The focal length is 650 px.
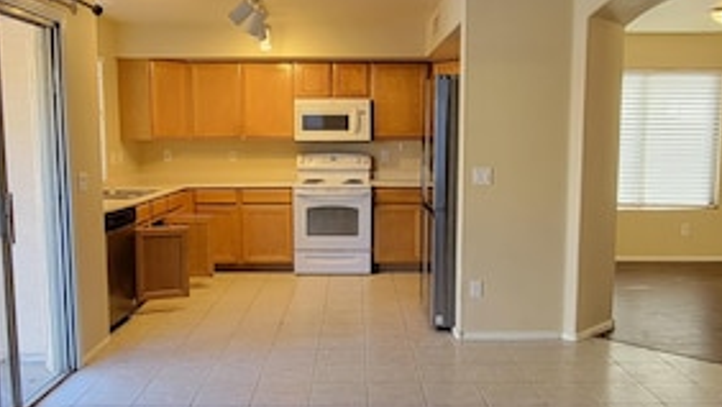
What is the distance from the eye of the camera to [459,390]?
348cm

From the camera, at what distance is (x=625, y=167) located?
6815 millimetres

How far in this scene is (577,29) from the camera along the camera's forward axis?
13.7 feet

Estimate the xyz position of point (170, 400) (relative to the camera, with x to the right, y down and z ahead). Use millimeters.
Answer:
(-983, 1015, 3319)

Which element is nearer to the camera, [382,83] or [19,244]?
[19,244]

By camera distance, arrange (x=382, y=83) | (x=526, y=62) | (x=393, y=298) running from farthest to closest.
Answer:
(x=382, y=83), (x=393, y=298), (x=526, y=62)

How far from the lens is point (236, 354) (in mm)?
4036

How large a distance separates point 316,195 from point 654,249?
3632mm

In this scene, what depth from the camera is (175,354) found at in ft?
13.3

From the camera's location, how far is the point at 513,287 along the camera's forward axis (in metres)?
4.36

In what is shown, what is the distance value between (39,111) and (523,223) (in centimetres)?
300

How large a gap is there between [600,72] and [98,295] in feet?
11.6

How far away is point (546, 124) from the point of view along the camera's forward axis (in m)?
4.27

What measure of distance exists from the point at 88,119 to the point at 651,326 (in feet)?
13.3

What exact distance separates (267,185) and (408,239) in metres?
1.49

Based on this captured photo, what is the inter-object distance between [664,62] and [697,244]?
1.93 m

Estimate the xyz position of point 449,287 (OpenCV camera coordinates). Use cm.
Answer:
(61, 59, 449)

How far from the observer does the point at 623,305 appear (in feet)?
17.1

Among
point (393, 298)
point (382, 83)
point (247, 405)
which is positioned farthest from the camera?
point (382, 83)

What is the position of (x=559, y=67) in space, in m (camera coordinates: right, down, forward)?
(1.28, -0.87, 4.23)

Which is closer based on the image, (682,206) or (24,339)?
(24,339)

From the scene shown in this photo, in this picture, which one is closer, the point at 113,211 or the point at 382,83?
the point at 113,211

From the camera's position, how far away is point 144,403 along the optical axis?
329 cm
